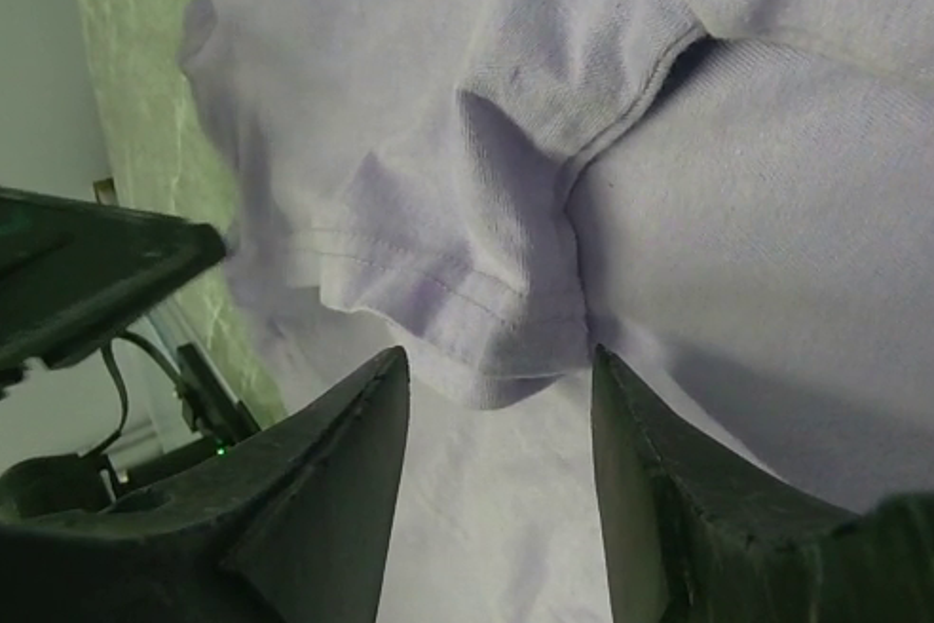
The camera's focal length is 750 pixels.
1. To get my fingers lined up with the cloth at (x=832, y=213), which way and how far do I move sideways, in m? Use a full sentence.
For the fingers to line up with the cloth at (x=832, y=213), the hand should shift 0.053 m right.
